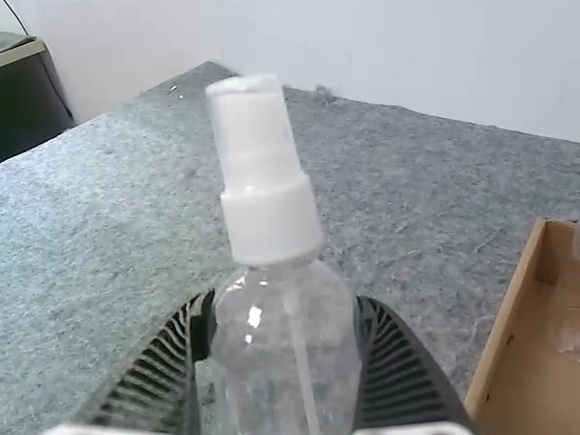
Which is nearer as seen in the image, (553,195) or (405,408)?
(405,408)

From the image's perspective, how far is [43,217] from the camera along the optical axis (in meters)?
0.451

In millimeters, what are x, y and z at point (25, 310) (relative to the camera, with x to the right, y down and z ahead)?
(-215, 76, 354)

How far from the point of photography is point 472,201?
1.260 ft

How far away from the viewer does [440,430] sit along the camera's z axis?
7.6 centimetres

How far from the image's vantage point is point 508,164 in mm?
412

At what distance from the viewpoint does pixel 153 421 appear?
83 millimetres

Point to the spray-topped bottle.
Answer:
[274,277]

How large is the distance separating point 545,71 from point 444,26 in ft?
0.354

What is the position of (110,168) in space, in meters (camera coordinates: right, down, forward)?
(-0.205, -0.056, 0.497)

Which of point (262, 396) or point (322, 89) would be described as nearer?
point (262, 396)

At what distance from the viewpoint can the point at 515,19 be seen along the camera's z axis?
0.408 meters

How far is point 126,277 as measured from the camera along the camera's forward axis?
35.9 cm

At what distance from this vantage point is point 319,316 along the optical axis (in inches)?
4.70

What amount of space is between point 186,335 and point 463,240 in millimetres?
297

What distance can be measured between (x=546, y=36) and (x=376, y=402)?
43.4 centimetres

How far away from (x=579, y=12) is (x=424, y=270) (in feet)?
0.872

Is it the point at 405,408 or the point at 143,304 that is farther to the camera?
the point at 143,304
